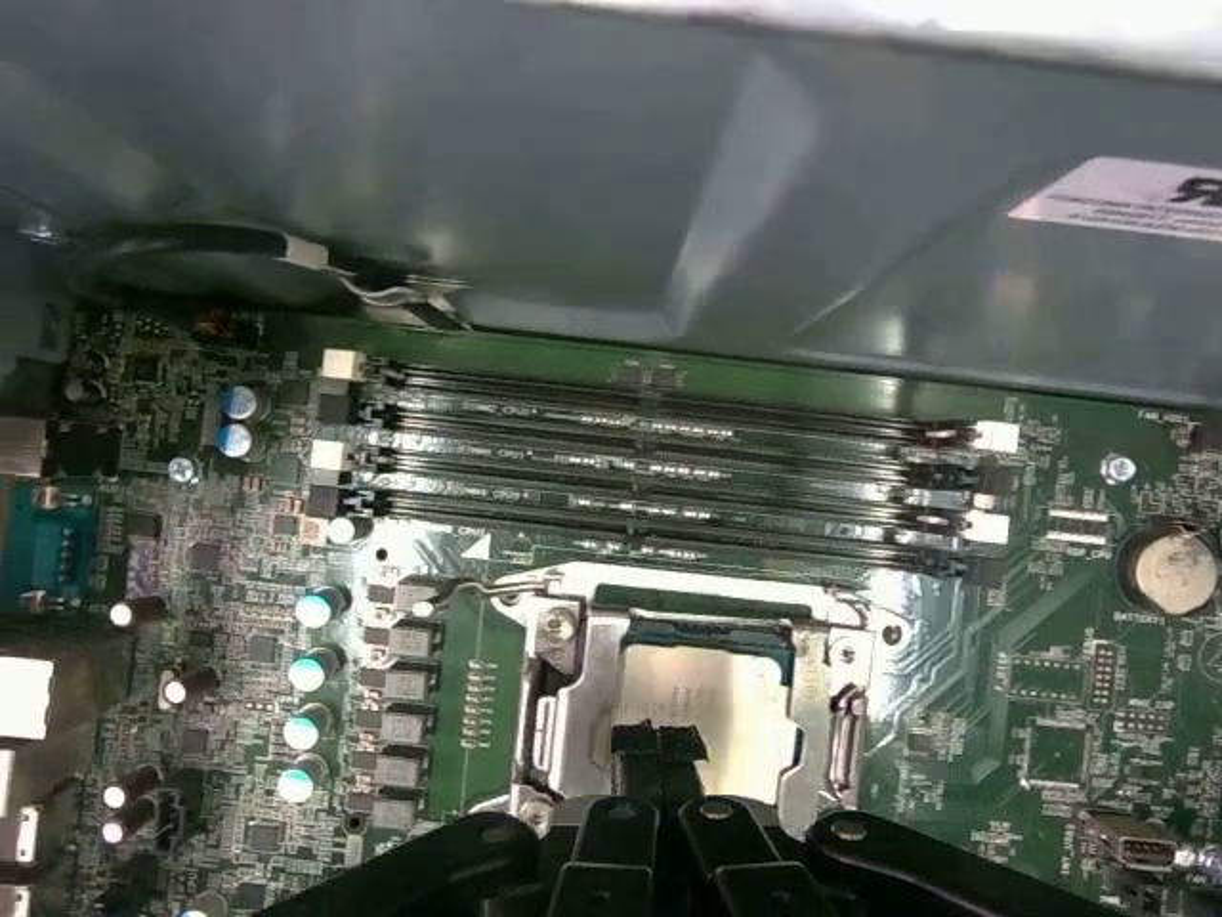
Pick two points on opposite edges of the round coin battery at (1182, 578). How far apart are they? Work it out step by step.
Actual size: about 2.0 cm
Edge pixels: (1147, 543), (1206, 602)
Size in pixels = sqrt((1206 - 1147)^2 + (602 - 543)^2) = 83 px
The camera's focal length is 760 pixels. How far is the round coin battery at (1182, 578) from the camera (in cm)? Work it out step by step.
Depth = focal length * actual size / size in pixels = 760 * 2.0 / 83 = 18.3 cm
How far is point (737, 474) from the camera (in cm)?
18.5
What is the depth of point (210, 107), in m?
0.088
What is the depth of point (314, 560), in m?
0.186
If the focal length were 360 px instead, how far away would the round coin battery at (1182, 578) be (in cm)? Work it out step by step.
Depth = focal length * actual size / size in pixels = 360 * 2.0 / 83 = 8.7 cm
